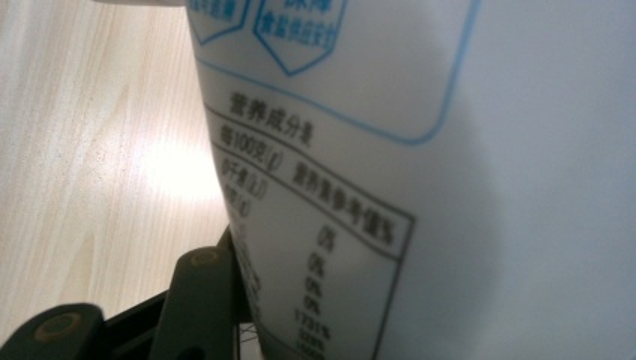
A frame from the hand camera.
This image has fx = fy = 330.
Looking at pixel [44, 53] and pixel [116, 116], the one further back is pixel [116, 116].
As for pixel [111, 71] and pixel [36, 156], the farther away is pixel [111, 71].
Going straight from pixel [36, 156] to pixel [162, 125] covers 9.8 centimeters.
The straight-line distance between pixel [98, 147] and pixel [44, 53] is 5.0 centimeters.
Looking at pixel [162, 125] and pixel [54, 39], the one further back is pixel [162, 125].
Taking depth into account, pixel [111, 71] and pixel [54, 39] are 3.5 centimeters apart.
